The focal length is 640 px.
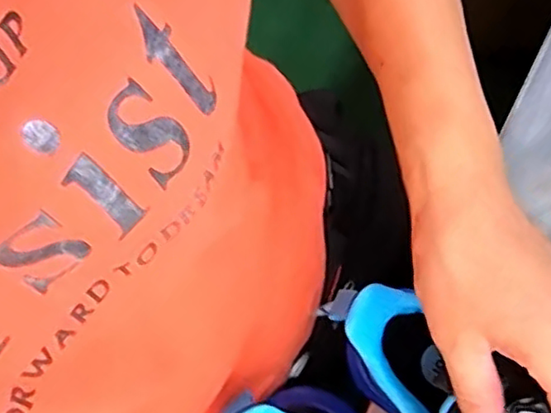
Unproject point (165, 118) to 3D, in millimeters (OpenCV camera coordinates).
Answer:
(-33, -28, 217)

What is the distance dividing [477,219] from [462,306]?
0.114 ft

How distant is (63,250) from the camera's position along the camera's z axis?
204 mm

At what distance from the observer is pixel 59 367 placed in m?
0.228

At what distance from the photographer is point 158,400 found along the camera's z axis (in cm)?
29.0

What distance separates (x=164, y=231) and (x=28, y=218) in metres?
0.053

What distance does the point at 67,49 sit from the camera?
0.193 m

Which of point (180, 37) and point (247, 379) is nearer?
point (180, 37)

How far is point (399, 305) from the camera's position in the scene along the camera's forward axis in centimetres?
32.1

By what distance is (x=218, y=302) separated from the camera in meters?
0.297

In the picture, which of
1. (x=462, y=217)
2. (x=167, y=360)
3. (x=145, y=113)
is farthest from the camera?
(x=167, y=360)

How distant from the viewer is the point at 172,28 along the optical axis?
8.64 inches

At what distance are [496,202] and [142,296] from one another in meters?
0.141

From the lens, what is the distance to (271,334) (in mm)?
357

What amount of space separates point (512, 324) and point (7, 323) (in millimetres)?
168

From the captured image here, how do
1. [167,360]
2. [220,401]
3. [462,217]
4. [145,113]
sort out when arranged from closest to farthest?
1. [145,113]
2. [462,217]
3. [167,360]
4. [220,401]

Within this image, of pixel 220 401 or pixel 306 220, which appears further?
pixel 306 220

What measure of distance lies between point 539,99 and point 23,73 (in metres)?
0.362

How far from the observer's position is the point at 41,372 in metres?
0.221

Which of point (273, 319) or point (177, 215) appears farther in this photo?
point (273, 319)

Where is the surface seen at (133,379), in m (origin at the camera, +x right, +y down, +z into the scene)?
(-0.054, 0.069, 0.269)

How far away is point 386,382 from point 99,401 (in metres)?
0.136

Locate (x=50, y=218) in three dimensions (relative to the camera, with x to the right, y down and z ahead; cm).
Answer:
(-5.9, 0.3, 19.1)
